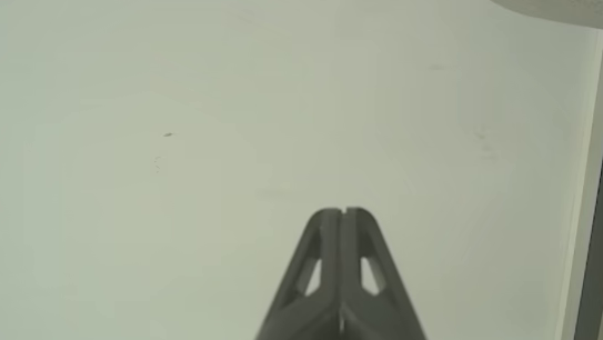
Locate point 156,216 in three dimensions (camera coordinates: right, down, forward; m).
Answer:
(-0.178, 0.058, 0.694)

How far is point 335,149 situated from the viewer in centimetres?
69.0

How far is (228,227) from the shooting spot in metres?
0.710

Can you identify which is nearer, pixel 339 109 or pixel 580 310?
pixel 339 109

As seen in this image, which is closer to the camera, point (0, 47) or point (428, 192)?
point (0, 47)

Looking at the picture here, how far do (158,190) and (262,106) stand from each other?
163 millimetres

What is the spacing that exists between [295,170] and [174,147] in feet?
0.480

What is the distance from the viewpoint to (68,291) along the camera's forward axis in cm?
71.3

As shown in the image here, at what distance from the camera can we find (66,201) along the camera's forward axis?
672 mm

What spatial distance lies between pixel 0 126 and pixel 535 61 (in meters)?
0.632

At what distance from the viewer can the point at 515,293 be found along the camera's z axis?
800 mm

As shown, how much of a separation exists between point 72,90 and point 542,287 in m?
0.695

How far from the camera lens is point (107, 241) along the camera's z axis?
2.286ft

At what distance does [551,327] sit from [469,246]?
22.9 cm

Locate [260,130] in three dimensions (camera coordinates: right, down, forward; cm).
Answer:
(-4.9, -4.7, 67.2)

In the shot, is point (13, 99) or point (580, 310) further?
point (580, 310)

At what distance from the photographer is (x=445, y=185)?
72.2cm

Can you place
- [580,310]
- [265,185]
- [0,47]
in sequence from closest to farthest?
1. [0,47]
2. [265,185]
3. [580,310]

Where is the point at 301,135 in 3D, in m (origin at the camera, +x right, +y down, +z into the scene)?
(0.000, -0.043, 0.679)

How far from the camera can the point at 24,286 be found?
70.4 cm

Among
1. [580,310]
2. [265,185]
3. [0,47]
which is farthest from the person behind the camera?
[580,310]

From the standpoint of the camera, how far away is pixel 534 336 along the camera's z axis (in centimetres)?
83.5

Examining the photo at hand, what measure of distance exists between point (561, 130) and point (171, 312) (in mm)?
581
